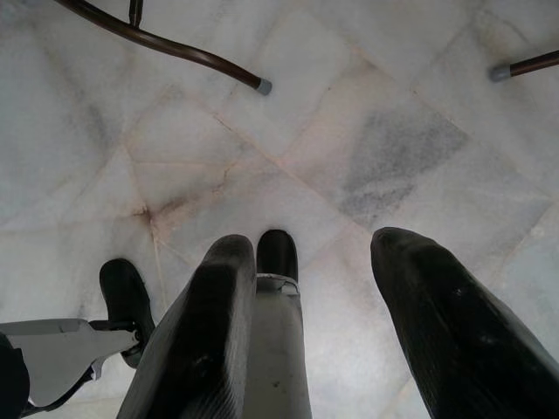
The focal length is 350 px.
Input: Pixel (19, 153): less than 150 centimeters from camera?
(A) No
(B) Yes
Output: B
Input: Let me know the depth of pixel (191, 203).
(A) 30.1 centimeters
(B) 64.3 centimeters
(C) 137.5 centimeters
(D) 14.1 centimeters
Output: B
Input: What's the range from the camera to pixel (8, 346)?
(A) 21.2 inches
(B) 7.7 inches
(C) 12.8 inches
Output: C
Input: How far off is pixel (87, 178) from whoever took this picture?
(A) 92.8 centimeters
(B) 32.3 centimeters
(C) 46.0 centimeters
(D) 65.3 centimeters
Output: D
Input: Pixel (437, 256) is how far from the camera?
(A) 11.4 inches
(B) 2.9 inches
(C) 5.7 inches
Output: B
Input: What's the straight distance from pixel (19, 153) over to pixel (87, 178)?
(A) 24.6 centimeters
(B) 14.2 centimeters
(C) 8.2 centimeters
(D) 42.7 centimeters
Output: B
